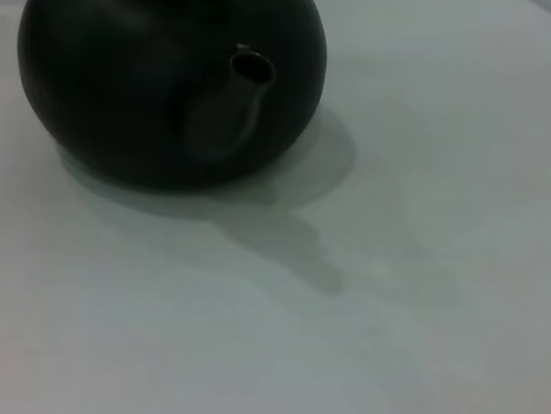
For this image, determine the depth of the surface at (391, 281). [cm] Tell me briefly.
The surface at (391, 281) sits about 31.3 centimeters away.
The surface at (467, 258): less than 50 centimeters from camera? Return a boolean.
true
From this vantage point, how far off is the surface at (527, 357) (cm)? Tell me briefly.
It's roughly 28.5 centimeters from the lens.
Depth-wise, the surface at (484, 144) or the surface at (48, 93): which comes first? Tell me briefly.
It's the surface at (48, 93).
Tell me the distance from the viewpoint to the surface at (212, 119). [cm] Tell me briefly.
Close to 28.6 centimeters.
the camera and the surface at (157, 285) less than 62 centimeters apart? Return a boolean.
true
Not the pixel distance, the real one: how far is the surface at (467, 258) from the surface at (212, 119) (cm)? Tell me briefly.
It's about 12.1 centimeters.
